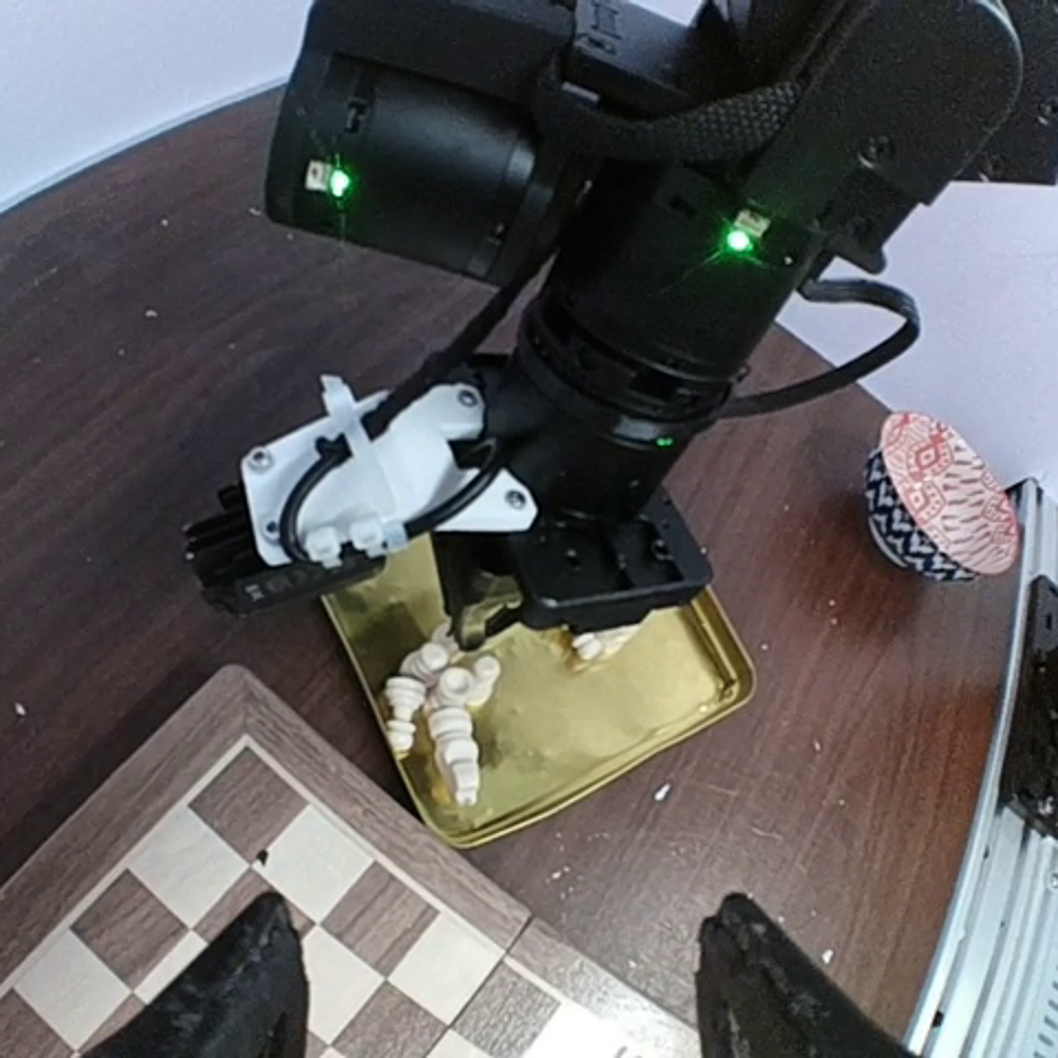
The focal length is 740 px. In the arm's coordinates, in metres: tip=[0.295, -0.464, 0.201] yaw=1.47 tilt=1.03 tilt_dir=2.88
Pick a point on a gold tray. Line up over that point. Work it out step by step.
Gold tray: at (567, 726)
Spot straight below the gripper: (380, 959)
Error right in the image ≈ 0.077 m
Error up in the image ≈ 0.102 m
Image right, in the arm's axes = (cos(yaw), sin(yaw)) = (cos(1.47), sin(1.47)) = (0.101, 0.995)
Image up, in the arm's axes = (-sin(yaw), cos(yaw)) = (-0.995, 0.101)
Move = error right · image right + error up · image up = 0.077 · (0.101, 0.995) + 0.102 · (-0.995, 0.101) = (-0.094, 0.087) m
Target = tip + move = (0.295, -0.464) + (-0.094, 0.087) = (0.201, -0.377) m
Length of the move = √((-0.094)² + 0.087²) = 0.128 m
Already lined up (within 0.02 m)? 0.128 ≥ 0.02, so no
